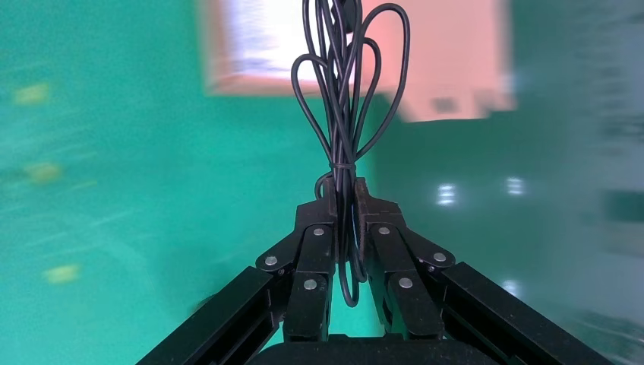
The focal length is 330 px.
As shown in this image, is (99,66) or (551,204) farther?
(551,204)

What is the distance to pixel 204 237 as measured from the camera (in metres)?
0.357

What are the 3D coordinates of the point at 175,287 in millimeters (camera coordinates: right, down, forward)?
(-152, 104, 337)

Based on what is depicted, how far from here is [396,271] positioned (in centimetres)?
9.5

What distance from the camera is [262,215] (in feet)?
1.287

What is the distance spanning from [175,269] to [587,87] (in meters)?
0.715

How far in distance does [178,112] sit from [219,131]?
0.150 ft

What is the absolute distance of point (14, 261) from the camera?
26.4 centimetres

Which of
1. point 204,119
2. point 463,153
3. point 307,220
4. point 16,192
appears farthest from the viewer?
point 463,153

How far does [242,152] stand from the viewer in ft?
1.248

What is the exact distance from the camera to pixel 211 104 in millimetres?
360

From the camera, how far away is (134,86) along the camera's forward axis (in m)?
0.320

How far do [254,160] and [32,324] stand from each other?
244 mm

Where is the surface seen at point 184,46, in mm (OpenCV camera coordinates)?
(-145, -145, 342)

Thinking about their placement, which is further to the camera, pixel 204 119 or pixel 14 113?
pixel 204 119

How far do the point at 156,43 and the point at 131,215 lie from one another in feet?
0.565

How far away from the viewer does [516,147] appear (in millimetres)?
583

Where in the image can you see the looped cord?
(345,98)
